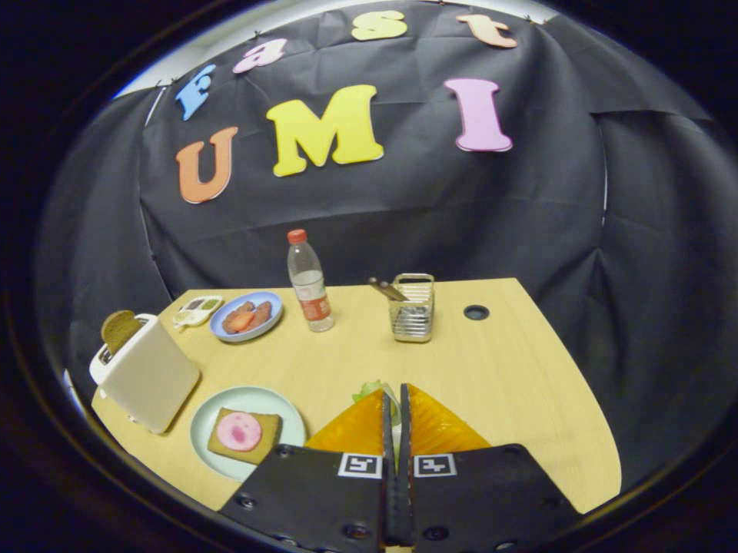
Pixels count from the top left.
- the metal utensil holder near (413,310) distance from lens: 0.455 meters
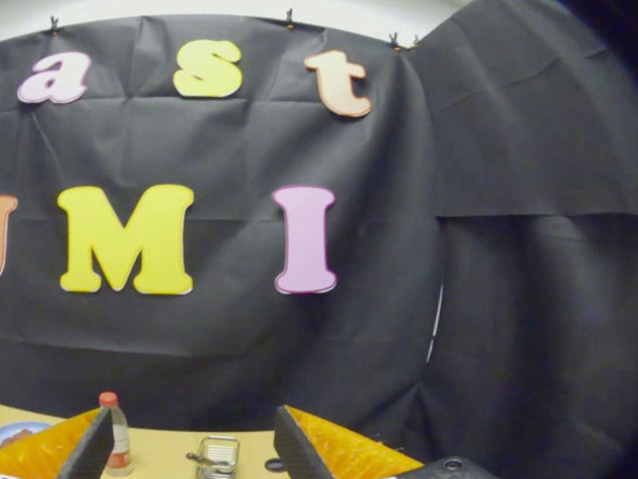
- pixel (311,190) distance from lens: 0.878 meters
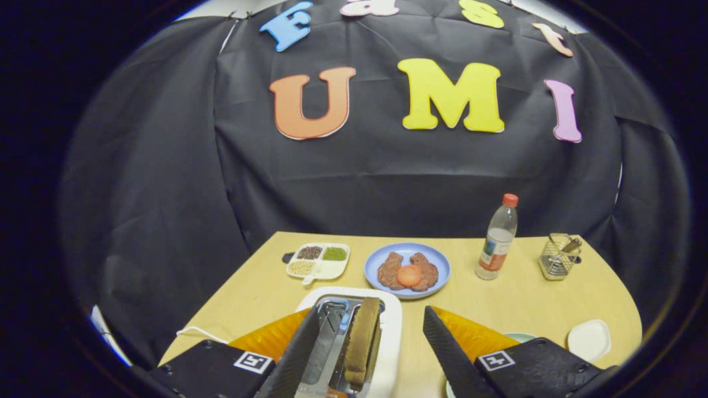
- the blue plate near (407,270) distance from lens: 0.460 meters
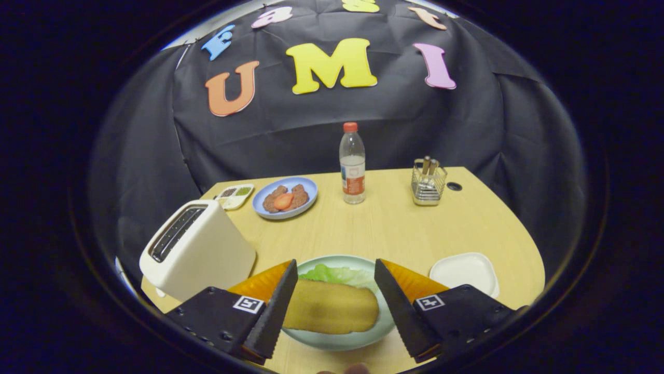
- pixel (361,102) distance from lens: 0.607 meters
